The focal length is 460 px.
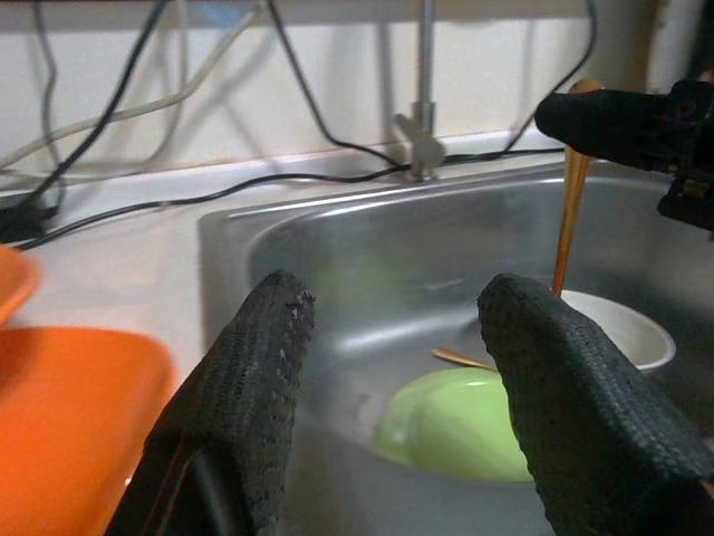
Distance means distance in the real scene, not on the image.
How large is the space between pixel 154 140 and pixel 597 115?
453 mm

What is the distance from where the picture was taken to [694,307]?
18.93 inches

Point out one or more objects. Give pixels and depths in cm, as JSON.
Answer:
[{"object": "faucet", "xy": [421, 117], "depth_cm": 52.0}, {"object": "stick-like utensil", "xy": [463, 357], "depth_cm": 52.4}]

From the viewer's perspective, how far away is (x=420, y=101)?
20.28 inches

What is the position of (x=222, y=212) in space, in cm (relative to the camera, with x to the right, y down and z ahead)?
(-14.2, -6.4, 47.2)

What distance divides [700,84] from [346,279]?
1.223ft

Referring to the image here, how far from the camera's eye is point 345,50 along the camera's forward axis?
523 mm

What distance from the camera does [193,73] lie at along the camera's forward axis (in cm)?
48.0

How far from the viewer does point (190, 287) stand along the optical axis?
331 millimetres

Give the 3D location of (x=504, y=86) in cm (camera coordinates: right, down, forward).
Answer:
(20.1, -25.6, 61.1)

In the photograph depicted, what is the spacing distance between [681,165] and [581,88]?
0.202 feet

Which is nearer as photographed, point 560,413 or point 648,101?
point 560,413

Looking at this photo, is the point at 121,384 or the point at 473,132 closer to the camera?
the point at 121,384

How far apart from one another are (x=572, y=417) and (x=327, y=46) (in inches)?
21.06

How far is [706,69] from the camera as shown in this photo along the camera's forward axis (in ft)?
1.681

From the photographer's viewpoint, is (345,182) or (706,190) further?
(345,182)

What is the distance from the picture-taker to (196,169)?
0.522 m

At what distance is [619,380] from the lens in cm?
6.4
